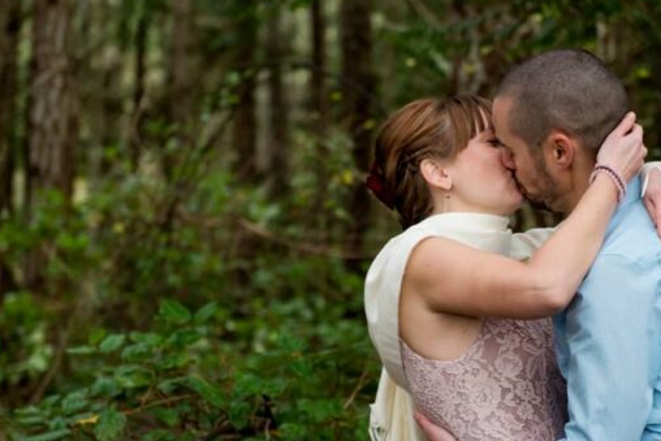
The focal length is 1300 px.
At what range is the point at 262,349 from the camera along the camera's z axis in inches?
301

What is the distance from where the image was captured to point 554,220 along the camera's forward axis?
6979 millimetres

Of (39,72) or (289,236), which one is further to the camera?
(39,72)

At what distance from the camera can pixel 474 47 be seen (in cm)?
644

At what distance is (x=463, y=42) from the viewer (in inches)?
233

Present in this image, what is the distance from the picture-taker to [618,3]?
538 cm

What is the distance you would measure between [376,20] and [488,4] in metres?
24.7

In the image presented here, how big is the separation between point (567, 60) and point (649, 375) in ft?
2.27

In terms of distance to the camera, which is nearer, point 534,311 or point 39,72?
point 534,311

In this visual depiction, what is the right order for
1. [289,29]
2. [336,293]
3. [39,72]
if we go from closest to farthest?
[336,293] < [39,72] < [289,29]

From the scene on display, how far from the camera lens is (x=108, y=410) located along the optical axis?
401 cm

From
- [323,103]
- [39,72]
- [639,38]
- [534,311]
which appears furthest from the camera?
[323,103]

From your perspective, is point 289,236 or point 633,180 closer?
point 633,180

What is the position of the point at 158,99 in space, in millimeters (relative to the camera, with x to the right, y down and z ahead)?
(-2767, -1943, 21394)

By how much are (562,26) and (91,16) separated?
852 inches

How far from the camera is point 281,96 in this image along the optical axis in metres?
25.2

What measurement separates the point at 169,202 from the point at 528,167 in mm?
5563

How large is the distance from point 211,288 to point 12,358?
164cm

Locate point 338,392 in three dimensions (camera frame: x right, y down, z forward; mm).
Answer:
(29, 594, 4478)

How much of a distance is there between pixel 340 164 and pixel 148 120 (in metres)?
1.38

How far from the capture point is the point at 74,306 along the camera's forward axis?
8435 mm

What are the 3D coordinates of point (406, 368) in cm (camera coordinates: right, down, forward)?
(17, 33, 288)

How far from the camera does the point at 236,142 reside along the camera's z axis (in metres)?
17.8
